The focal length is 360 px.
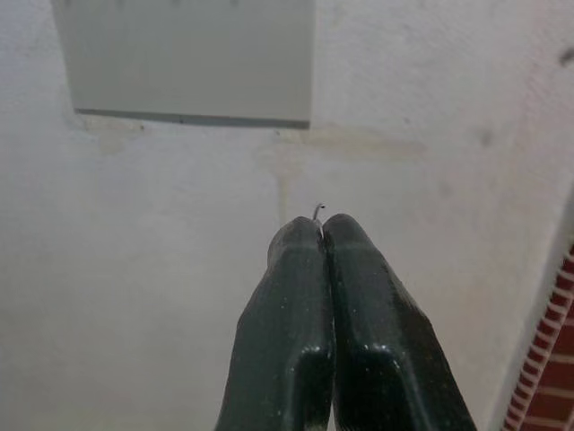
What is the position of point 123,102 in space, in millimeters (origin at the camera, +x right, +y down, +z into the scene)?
(-180, -119, 398)

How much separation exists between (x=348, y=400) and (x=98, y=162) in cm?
45.8

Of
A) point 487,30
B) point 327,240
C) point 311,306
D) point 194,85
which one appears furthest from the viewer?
point 194,85

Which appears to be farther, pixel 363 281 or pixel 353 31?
pixel 353 31

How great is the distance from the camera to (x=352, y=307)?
6.3 cm

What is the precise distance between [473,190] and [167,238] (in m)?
0.359

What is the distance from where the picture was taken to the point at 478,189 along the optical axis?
0.359 meters

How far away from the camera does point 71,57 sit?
1.276 feet

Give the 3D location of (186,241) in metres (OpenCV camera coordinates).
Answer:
(-0.128, 0.038, 0.462)

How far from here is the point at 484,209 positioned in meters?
0.366

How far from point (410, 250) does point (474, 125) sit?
14.5 cm

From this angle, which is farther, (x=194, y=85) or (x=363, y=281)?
(x=194, y=85)

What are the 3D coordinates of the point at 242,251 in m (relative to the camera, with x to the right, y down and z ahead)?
(-0.055, 0.049, 0.448)

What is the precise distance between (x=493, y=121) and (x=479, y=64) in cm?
5.3

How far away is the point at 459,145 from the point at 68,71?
417mm

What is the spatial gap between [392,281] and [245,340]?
29 mm

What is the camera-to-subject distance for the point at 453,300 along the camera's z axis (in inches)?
16.47

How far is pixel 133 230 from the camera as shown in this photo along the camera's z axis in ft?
1.554

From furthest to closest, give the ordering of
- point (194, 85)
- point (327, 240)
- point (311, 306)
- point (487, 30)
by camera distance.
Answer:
point (194, 85)
point (487, 30)
point (327, 240)
point (311, 306)

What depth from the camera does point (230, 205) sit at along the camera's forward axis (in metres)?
0.425

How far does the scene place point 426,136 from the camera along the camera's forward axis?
34.6 centimetres

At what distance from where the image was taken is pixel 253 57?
1.135 ft

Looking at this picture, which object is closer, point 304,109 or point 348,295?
point 348,295
